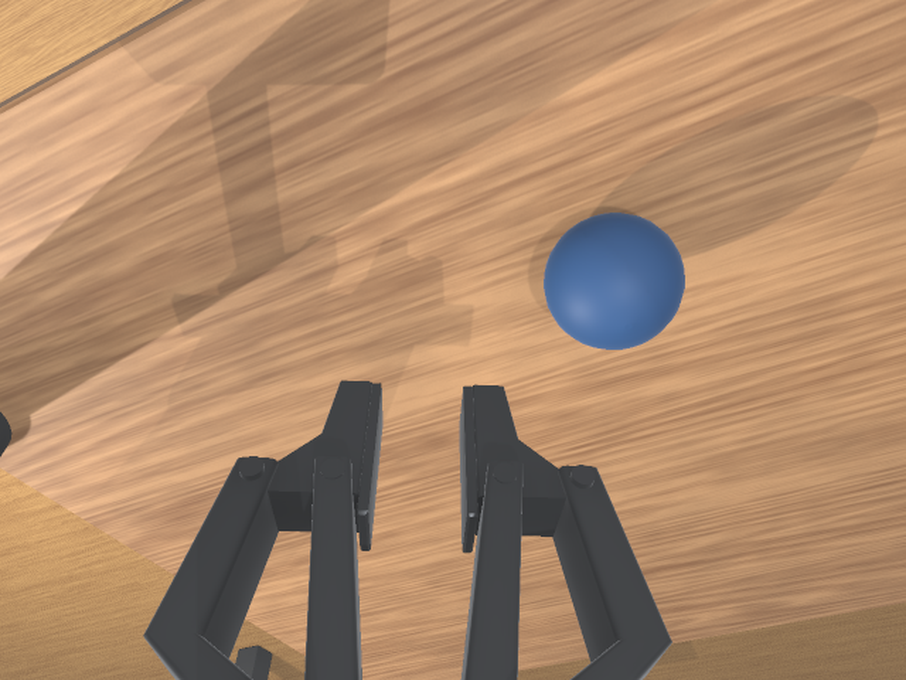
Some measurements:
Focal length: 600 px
### How far back from the lens is the ball at <613, 281>? Report lengths in cm. A rough figure will do.
26

### Is the ball at <613, 281> on the gripper's right or left side?
right

### Estimate the straight-line distance from the gripper tips to pixel <624, 275>. Report lengths in cm. A rough figure will do.
15

### From the wrist camera, does pixel <602, 456> show up left or right of the gripper?
right

